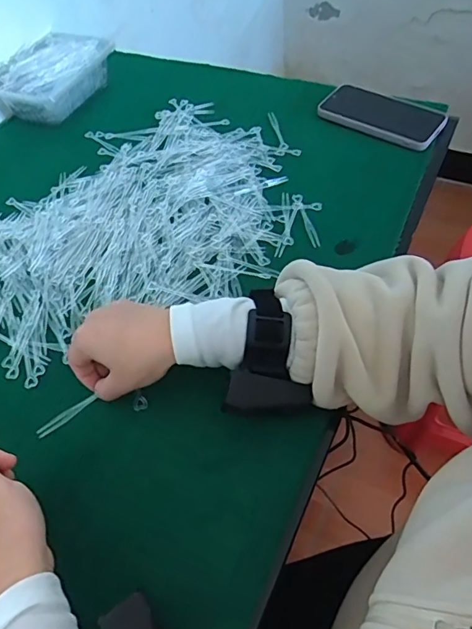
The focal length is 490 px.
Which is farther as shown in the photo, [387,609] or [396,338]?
[396,338]

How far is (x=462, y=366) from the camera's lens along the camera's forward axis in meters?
0.361

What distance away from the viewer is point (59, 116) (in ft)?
2.252

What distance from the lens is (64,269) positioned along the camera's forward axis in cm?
53.0

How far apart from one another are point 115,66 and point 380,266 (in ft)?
1.986

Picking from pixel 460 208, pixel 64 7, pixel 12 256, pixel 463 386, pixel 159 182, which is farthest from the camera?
pixel 460 208

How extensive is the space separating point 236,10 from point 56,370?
1.252 m

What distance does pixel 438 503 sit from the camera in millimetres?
309

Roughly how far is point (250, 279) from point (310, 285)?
0.114m

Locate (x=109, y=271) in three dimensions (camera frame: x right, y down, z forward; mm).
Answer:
(-137, -46, 526)

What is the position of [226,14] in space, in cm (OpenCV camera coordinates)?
(-2.5, -81.0, 130.2)

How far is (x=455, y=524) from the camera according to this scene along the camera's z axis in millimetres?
280

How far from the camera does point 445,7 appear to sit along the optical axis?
3.953 feet

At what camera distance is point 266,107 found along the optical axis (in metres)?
0.673

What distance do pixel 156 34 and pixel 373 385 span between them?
3.557 ft

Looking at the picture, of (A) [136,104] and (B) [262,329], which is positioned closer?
(B) [262,329]

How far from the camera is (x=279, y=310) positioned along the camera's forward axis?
0.398 metres

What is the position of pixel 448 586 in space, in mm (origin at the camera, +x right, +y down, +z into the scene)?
(116, 148, 266)

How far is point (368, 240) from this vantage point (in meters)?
0.528

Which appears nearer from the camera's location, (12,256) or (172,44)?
(12,256)

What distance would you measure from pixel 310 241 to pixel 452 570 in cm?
34.5

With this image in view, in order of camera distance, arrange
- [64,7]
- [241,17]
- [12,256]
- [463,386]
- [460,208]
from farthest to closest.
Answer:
[460,208] → [241,17] → [64,7] → [12,256] → [463,386]
